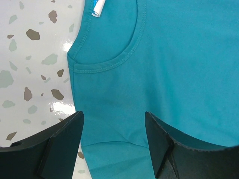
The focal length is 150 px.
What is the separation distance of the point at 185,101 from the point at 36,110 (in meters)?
0.240

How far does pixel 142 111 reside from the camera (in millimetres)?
239

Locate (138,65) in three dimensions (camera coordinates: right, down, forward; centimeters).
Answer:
(2.6, -4.0, 23.1)

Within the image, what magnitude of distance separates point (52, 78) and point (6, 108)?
0.260 ft

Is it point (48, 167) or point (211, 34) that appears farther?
point (211, 34)

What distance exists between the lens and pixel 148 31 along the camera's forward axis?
8.98 inches

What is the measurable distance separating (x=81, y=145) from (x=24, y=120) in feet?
0.309

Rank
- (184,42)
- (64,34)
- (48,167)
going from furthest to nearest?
1. (184,42)
2. (64,34)
3. (48,167)

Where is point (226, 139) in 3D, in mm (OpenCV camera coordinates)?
(194, 92, 267)

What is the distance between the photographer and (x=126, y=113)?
236 mm

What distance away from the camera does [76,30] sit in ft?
0.701

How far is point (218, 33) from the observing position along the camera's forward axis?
24.6 cm

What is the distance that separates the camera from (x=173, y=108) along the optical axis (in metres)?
0.245

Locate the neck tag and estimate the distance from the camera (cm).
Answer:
(98, 6), 20.4 cm

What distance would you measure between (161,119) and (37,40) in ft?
0.739

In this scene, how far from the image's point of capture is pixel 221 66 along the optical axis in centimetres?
25.3

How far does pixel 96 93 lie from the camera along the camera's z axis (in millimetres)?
227

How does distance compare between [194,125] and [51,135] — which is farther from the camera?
[194,125]
